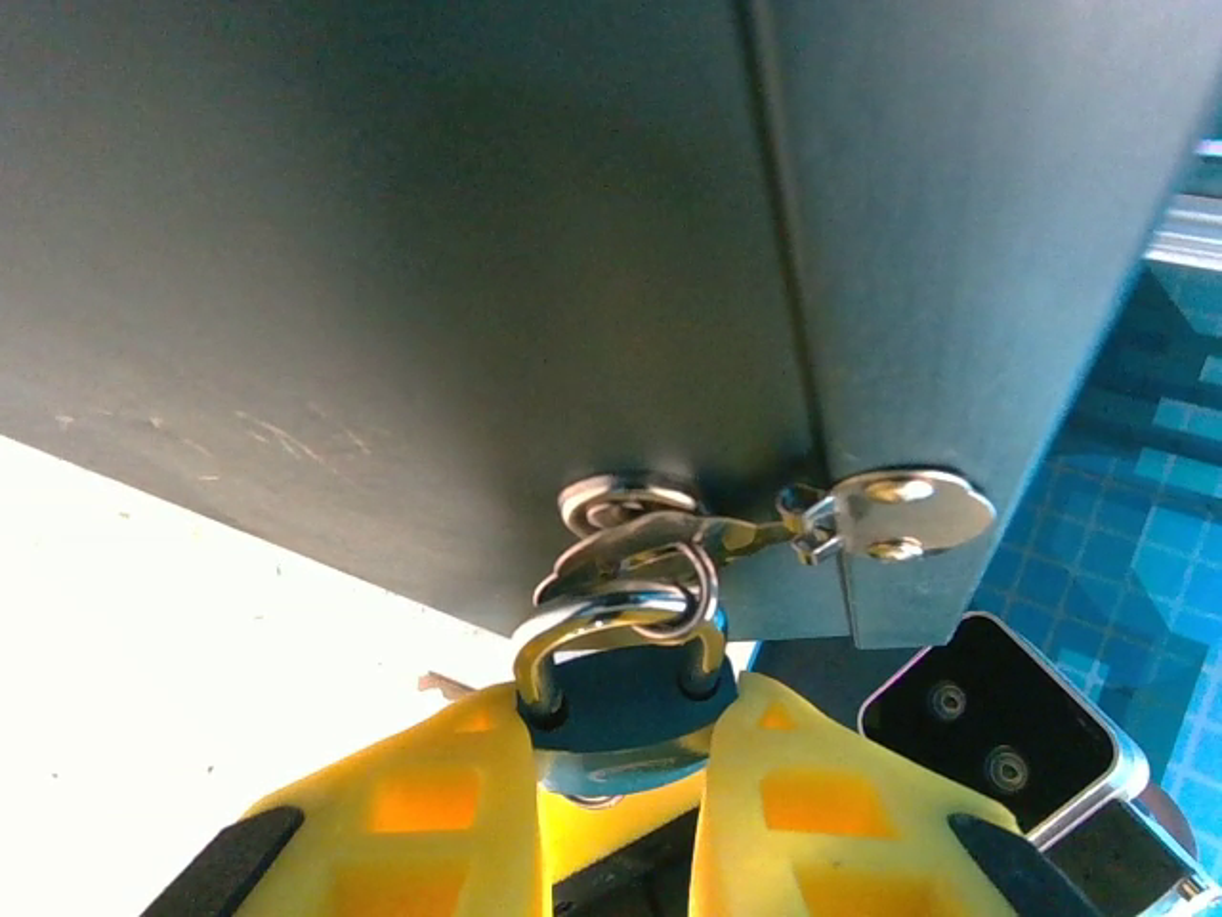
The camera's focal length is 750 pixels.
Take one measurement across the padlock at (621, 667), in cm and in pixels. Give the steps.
Physical span ≈ 1.9 cm
Endpoints: (608, 587), (642, 790)
Span in the image = √((642 - 608)² + (790 - 587)²) = 206 px
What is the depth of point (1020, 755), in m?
0.156
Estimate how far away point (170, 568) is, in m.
0.136
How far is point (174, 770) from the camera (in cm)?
15.1
